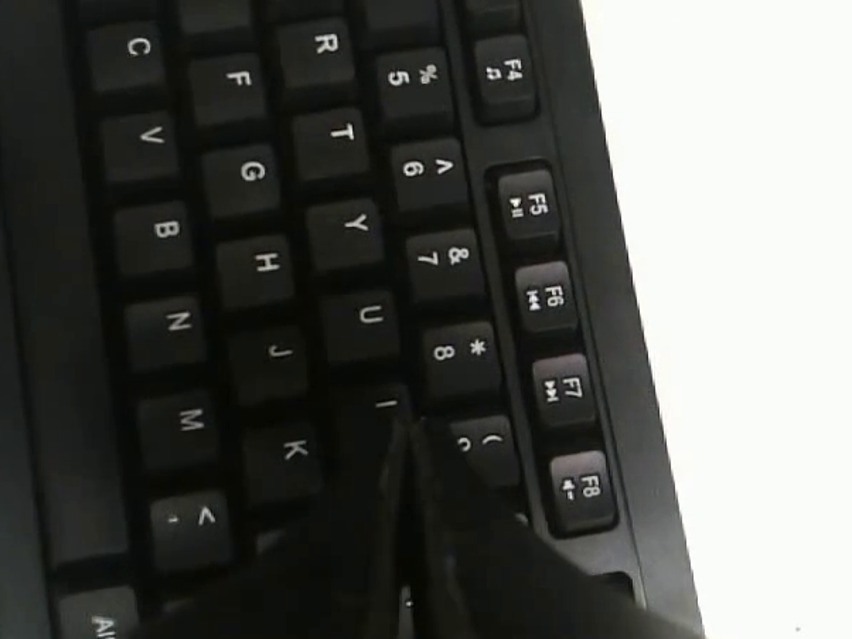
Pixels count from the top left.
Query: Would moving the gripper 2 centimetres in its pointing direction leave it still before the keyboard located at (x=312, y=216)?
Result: Yes.
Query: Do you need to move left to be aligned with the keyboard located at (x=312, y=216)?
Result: Yes.
